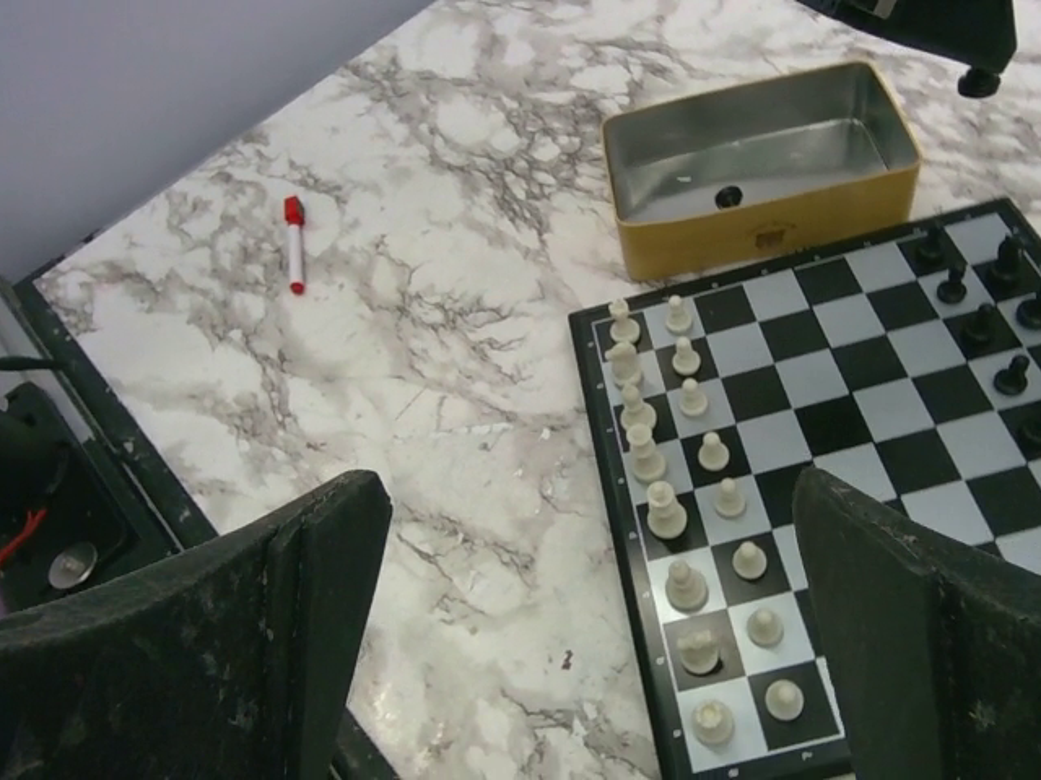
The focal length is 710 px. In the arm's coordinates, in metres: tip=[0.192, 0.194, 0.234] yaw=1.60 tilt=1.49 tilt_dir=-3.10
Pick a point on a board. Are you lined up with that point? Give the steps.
Board: at (844, 374)
Going straight down, the gripper lands at: (682, 697)
Error right in the image ≈ 0.101 m
Error up in the image ≈ 0.161 m
Image right, in the arm's axes = (cos(yaw), sin(yaw)) = (cos(1.60), sin(1.60)) = (-0.029, 1.000)
Image up, in the arm's axes = (-sin(yaw), cos(yaw)) = (-1.000, -0.029)
Move = error right × image right + error up × image up = 0.101 × (-0.029, 1.000) + 0.161 × (-1.000, -0.029) = (-0.164, 0.096) m
Goal = tip + move = (0.192, 0.194) + (-0.164, 0.096) = (0.028, 0.290) m
Length of the move = √((-0.164)² + 0.096²) = 0.190 m
Lined up (within 0.02 m)? 0.190 ≥ 0.02, so no
